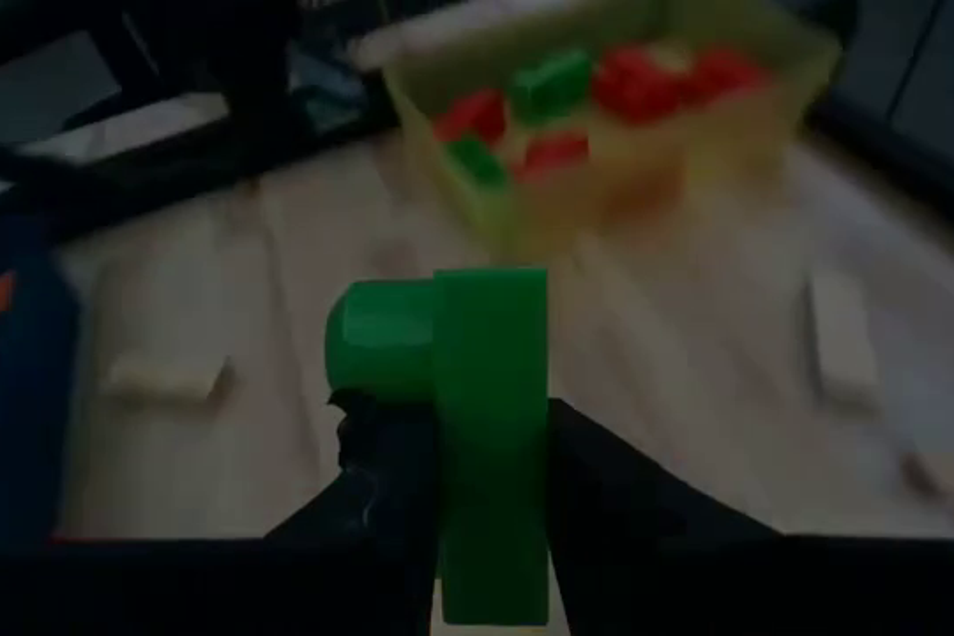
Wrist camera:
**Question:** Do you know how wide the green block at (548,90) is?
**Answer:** A gripper closing on the green block at (548,90) needs an opening of about 1.7in.

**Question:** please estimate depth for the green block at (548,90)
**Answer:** In camera coordinates, the green block at (548,90) has a depth of 17.6in.

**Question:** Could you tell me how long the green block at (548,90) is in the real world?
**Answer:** The longest side of the green block at (548,90) is approximately 2.6in.

